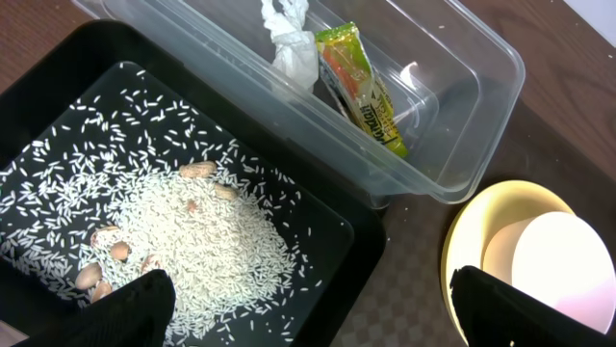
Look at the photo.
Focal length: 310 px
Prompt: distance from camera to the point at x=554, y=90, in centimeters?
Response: 38.2 cm

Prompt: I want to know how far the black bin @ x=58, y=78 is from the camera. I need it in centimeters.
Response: 21.6 cm

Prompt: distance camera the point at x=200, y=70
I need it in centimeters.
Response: 22.8 cm

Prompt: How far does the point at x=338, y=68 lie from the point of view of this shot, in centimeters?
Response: 27.5 cm

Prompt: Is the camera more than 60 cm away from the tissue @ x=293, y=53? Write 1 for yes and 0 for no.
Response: 0

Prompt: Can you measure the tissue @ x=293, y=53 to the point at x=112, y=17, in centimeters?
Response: 14.7 cm

